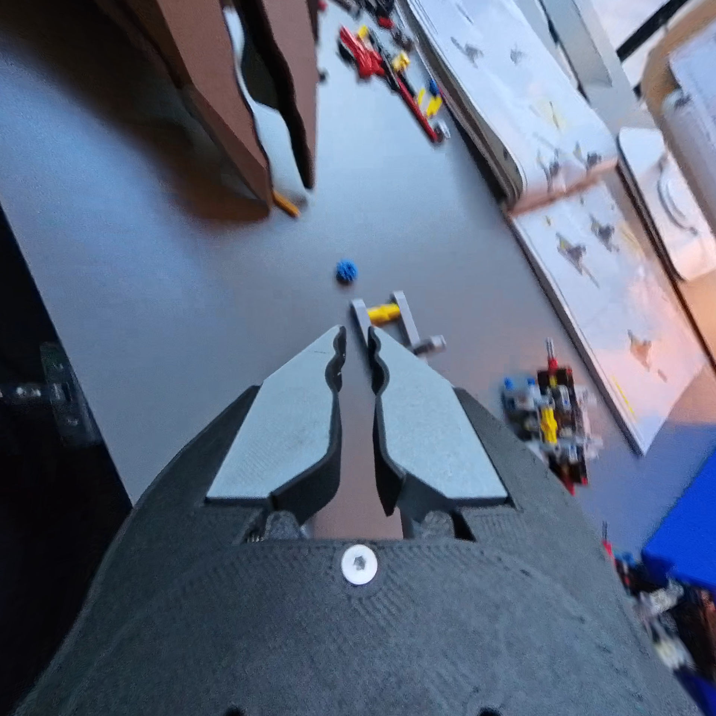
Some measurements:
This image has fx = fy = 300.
<question>i need the depth for point [715, 122]</question>
<answer>About 0.306 m.</answer>
<question>i need the depth for point [336, 429]</question>
<answer>About 0.080 m.</answer>
<question>i need the depth for point [65, 236]</question>
<answer>About 0.143 m.</answer>
<question>i need the depth for point [503, 418]</question>
<answer>About 0.228 m.</answer>
<question>i need the depth for point [510, 507]</question>
<answer>About 0.063 m.</answer>
<question>i need the depth for point [633, 112]</question>
<answer>About 0.450 m.</answer>
<question>From where this photo was taken, how far away is point [109, 343]?</question>
<answer>About 0.142 m.</answer>
